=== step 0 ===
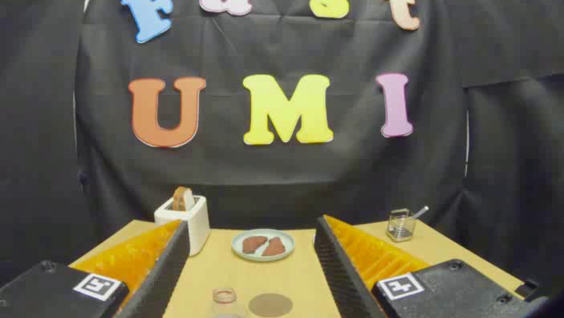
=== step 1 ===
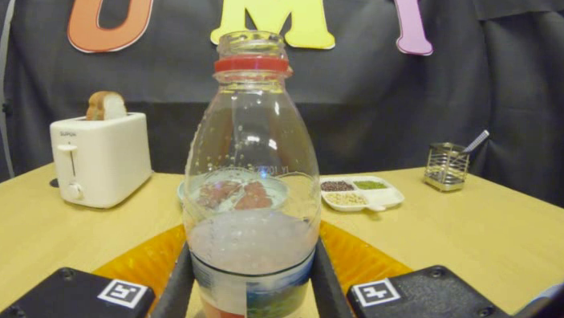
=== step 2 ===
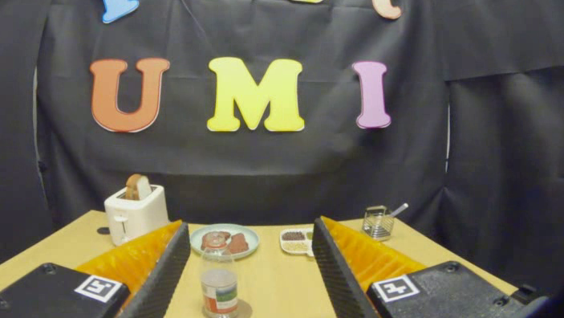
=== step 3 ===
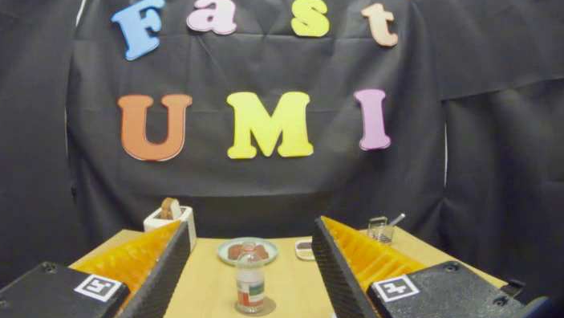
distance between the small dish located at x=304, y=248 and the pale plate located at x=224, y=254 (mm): 271
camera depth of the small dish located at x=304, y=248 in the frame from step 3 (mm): 869
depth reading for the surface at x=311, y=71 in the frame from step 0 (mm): 987
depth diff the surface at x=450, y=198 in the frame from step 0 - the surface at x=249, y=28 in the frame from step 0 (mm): 144
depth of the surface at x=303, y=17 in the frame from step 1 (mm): 619
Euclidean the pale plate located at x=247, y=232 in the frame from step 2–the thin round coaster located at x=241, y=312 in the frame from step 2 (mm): 364
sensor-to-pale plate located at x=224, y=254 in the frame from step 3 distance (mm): 793
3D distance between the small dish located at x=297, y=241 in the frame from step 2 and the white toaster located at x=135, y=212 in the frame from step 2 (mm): 450
